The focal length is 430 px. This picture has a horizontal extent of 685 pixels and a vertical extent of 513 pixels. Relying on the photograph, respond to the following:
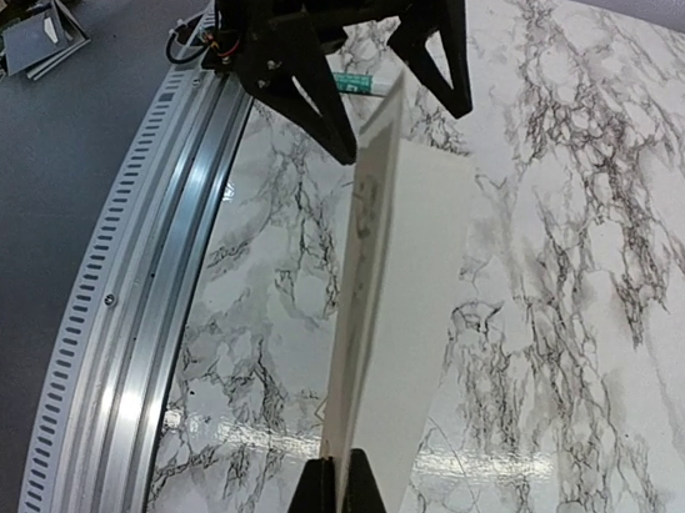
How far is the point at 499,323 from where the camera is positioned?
327 mm

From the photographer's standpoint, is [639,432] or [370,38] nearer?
[639,432]

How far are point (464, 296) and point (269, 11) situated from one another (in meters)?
0.252

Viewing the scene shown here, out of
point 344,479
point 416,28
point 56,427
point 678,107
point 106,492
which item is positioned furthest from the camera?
point 678,107

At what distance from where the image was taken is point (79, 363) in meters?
0.323

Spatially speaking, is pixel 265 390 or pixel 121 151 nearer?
pixel 265 390

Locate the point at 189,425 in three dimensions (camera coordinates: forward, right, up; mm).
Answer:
(298, -116, -129)

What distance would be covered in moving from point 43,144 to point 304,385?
0.447 meters

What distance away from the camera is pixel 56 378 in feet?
1.037

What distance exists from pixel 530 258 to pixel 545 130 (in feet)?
0.526

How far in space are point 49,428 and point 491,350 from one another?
380mm

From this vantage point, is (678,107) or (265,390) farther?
(678,107)

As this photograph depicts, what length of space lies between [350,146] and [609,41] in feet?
1.800

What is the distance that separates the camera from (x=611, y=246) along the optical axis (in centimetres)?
35.2

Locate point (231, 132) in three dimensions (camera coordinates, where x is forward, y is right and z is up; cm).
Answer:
(42.8, -11.4, 12.9)

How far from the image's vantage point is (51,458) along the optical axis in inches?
11.18

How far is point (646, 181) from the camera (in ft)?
1.261

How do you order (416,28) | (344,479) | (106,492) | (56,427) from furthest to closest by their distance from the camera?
(56,427) → (106,492) → (416,28) → (344,479)

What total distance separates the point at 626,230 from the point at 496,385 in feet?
0.683

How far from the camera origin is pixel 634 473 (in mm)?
264

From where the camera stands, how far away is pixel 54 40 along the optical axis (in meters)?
0.543

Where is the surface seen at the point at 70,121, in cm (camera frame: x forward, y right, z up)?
(45.9, -34.6, 17.5)

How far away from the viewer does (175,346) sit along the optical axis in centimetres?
33.0
